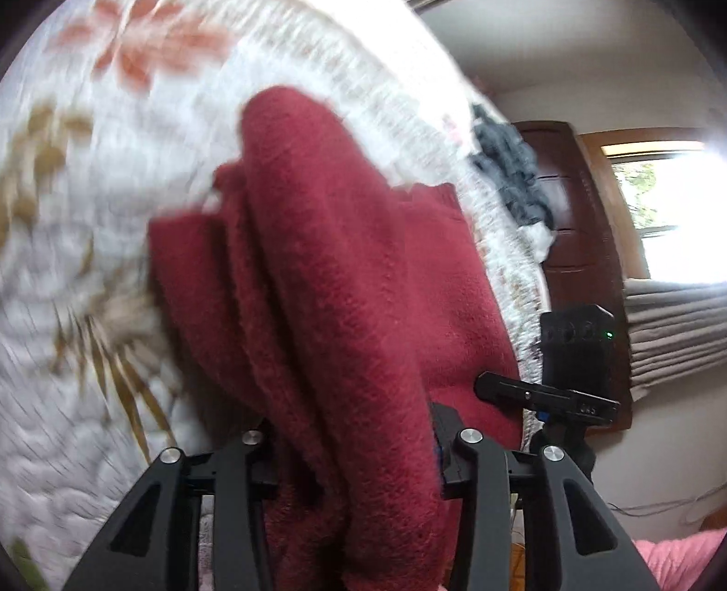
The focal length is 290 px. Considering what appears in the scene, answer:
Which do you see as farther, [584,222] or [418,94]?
[584,222]

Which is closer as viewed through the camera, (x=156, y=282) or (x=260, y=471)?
(x=260, y=471)

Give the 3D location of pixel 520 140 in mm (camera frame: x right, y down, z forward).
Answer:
(667, -670, 956)

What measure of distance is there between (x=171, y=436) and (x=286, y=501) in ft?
0.249

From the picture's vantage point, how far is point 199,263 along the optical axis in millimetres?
102

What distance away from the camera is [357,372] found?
62mm

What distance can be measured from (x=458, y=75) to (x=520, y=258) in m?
0.816

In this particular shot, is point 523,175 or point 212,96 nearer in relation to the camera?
point 212,96

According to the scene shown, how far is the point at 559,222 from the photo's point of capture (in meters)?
1.165

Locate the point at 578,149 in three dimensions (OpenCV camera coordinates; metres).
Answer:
(1.276, -0.895, 1.174)

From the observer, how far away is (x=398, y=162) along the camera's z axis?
0.358m

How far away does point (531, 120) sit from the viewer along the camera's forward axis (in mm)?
1377

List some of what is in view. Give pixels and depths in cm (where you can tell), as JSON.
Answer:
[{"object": "quilt", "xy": [83, 226]}, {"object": "sweater", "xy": [342, 282], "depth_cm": 6.6}]

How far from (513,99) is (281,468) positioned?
2.310 m

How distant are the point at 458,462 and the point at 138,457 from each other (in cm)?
12.9

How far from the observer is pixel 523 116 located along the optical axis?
1.408 metres

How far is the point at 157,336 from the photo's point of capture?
0.104m

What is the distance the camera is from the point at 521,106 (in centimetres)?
143.5
